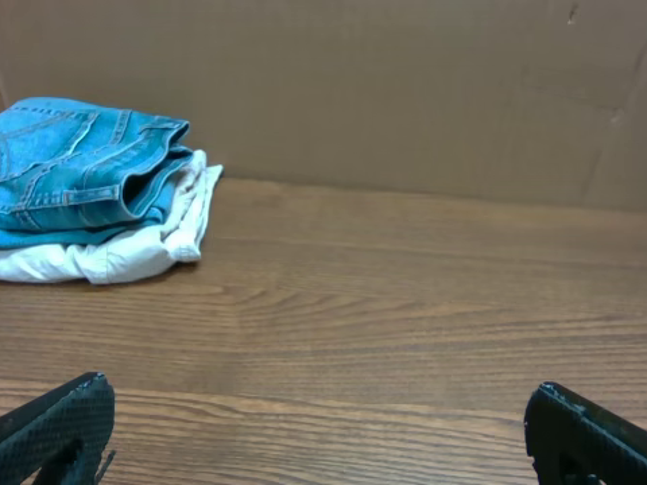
For my depth test, please say which of the point at (x=407, y=299) and the point at (x=437, y=394) is the farther object. It's the point at (x=407, y=299).
Tell me the distance between the camera and the point at (x=235, y=337). Give it in cm. Roughly is fine. 35 centimeters, roughly.
Measured from the camera, is the point at (x=582, y=43) farther than the point at (x=624, y=338)? Yep
So is the point at (x=437, y=109) further from the camera than 40 centimeters, would you say? Yep
